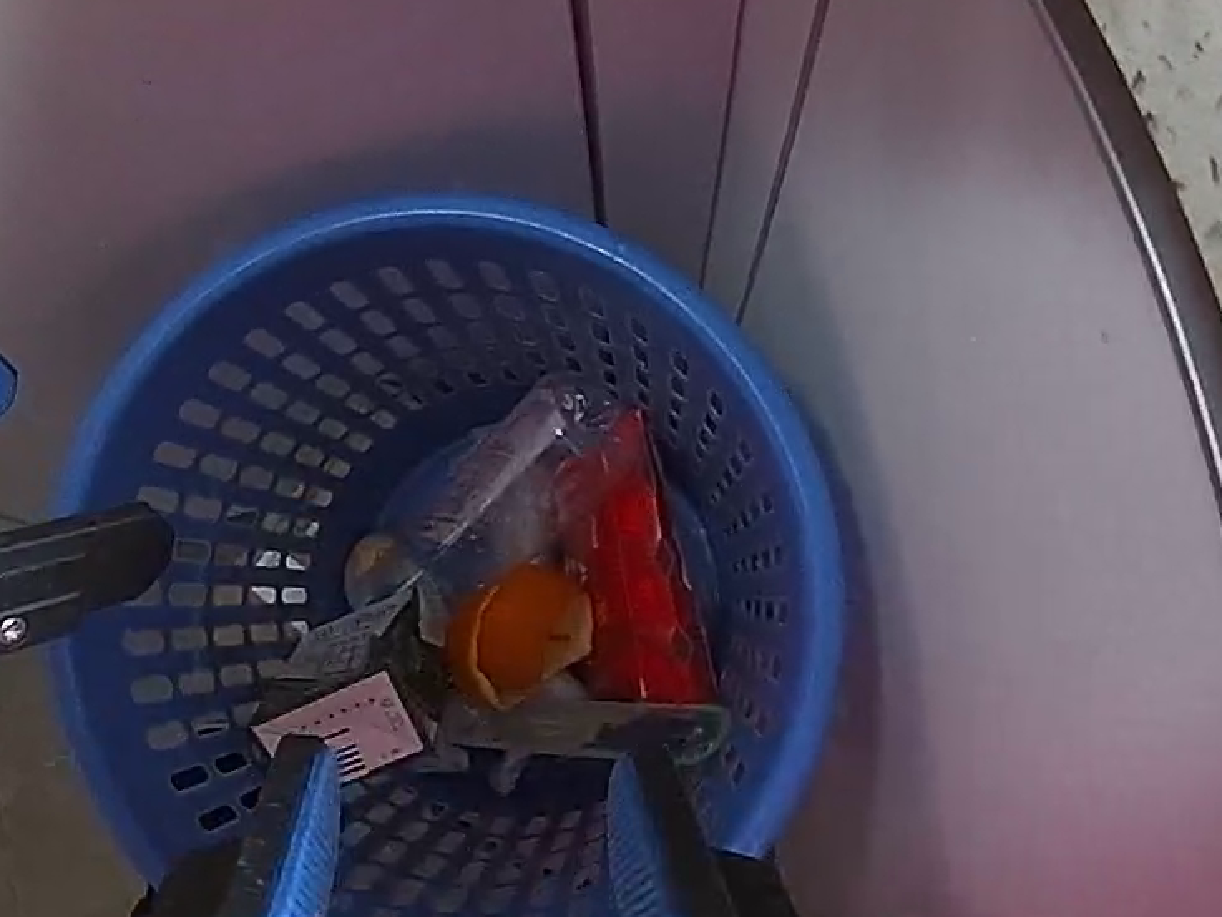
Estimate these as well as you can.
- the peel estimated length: 7.3 cm.
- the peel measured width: 5.1 cm.
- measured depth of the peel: 45.9 cm.
